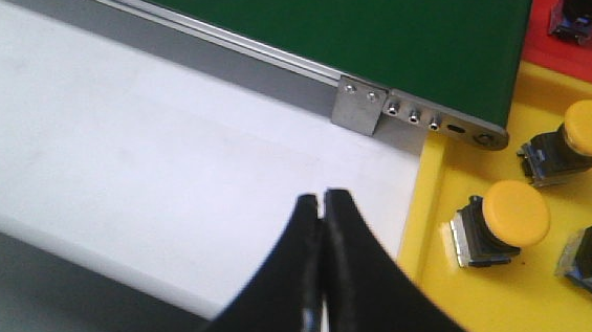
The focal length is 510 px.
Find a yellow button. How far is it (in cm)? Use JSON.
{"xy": [516, 211], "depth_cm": 29.2}
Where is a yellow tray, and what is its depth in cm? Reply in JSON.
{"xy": [525, 310], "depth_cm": 33.8}
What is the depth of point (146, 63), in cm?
40.7
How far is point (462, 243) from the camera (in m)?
0.339
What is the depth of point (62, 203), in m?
0.348
